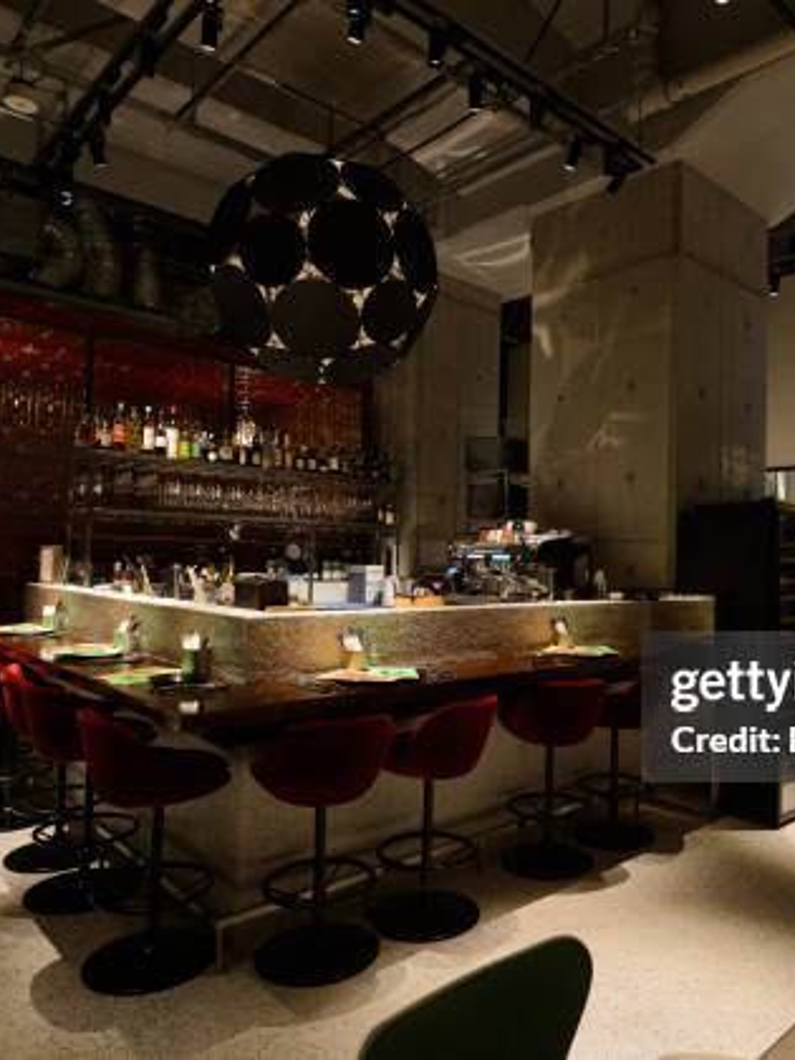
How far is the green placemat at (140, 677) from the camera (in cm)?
324.4
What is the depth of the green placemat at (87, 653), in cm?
392.2
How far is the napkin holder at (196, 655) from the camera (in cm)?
318.2
